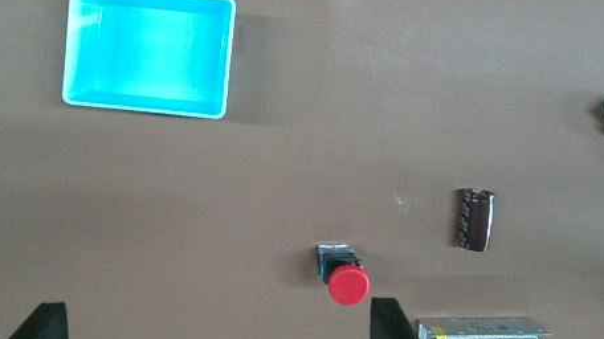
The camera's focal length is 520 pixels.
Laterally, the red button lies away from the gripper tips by 0.097 m right.
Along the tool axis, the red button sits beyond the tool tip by 0.299 m.
